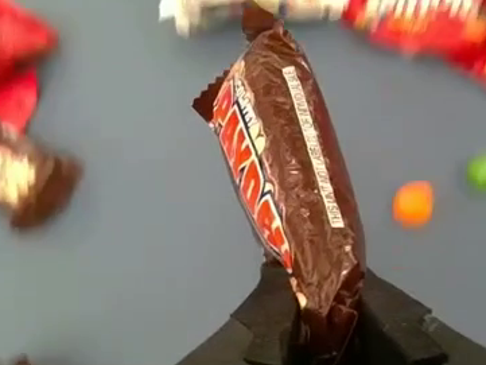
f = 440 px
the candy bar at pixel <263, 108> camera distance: 9.8 cm
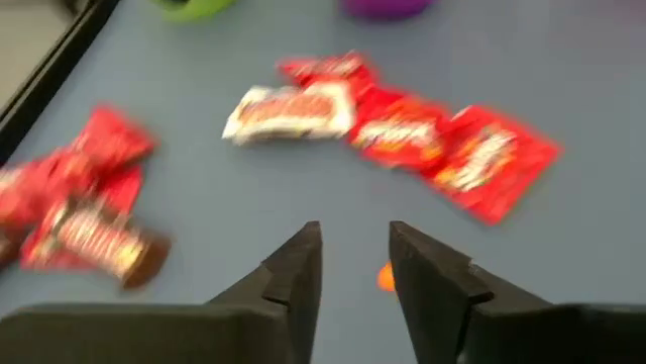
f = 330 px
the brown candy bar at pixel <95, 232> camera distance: 22.3 cm
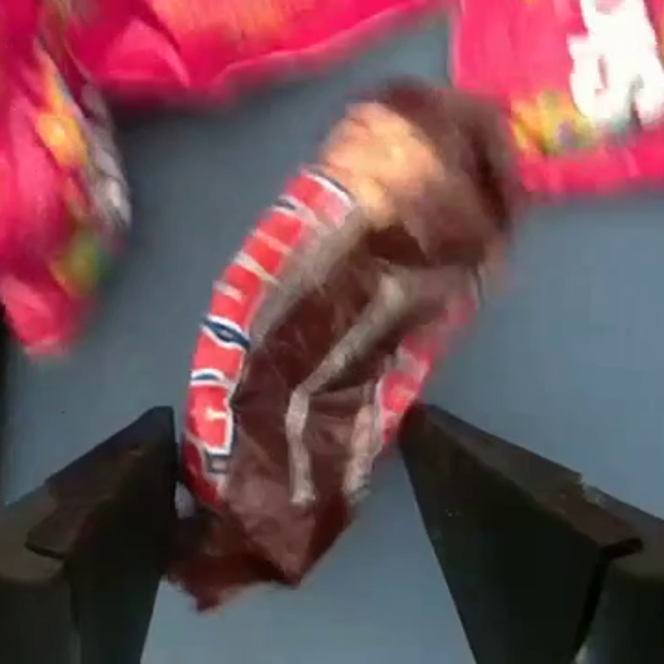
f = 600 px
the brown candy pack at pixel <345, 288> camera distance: 8.8 cm
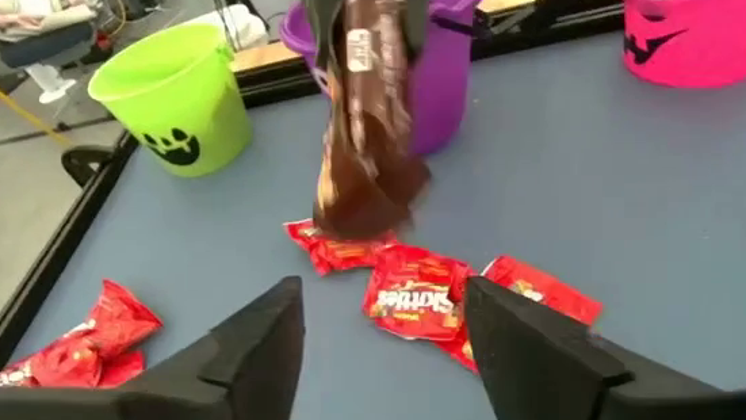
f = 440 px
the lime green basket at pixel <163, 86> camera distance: 40.4 cm
